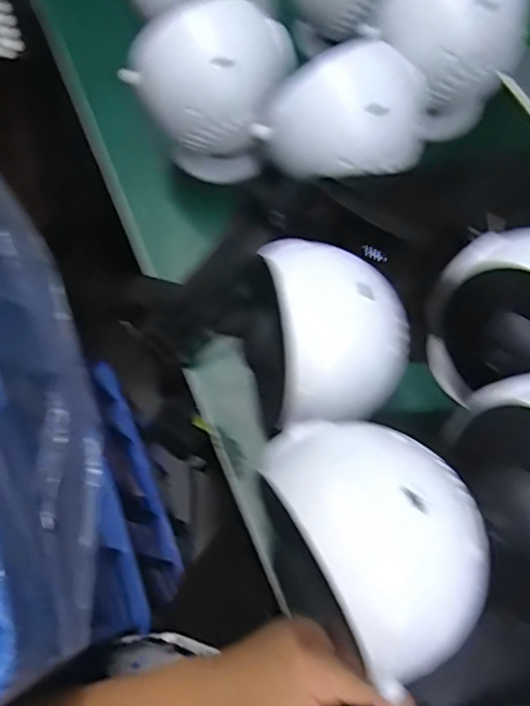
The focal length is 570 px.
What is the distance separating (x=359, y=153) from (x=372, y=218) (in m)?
0.042

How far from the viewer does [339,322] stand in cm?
29.1

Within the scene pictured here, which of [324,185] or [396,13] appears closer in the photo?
[324,185]

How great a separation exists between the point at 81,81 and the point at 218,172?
0.168 meters

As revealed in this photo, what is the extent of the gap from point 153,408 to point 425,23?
0.821m

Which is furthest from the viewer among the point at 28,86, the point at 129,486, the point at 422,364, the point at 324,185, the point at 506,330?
the point at 129,486

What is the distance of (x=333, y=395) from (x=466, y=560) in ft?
0.325

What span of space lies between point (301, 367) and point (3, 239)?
0.229 metres

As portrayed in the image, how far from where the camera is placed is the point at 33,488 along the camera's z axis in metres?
0.334

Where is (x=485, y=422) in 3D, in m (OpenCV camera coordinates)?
(0.105, 0.033, 0.269)

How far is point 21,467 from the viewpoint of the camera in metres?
0.331

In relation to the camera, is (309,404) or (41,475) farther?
(41,475)

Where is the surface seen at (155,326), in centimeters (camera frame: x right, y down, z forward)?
(-7.8, -1.9, 40.3)

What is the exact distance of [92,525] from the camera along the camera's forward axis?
0.370 metres

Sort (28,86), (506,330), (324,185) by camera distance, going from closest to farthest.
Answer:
1. (506,330)
2. (324,185)
3. (28,86)

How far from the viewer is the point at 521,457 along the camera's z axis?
0.253 metres

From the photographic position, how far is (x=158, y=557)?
76.9 centimetres

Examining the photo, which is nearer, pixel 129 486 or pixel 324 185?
pixel 324 185

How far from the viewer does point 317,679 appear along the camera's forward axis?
0.281m

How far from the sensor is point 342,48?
0.349m

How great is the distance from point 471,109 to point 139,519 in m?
0.621

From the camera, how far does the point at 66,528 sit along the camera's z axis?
347mm

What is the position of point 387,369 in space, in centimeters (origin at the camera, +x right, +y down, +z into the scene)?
(6.6, 0.9, 30.7)
